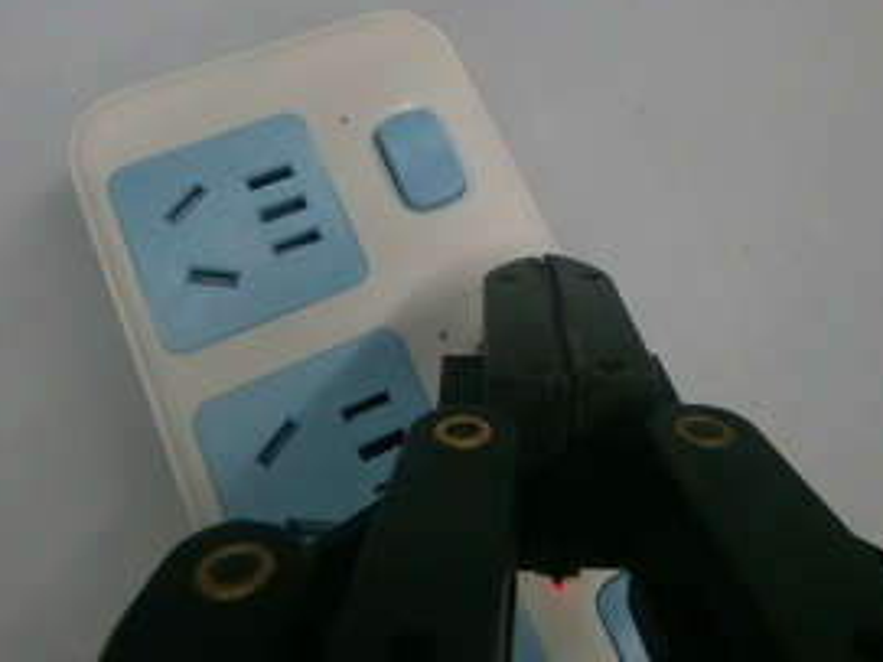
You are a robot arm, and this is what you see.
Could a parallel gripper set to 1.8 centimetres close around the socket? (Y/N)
N.
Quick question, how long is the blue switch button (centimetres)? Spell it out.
Two centimetres.
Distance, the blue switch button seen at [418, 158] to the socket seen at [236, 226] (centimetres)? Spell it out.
Three centimetres.
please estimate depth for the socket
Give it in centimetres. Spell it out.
Twelve centimetres.
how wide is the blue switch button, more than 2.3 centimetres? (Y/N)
N.
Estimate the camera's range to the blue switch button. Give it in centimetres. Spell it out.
Thirteen centimetres.
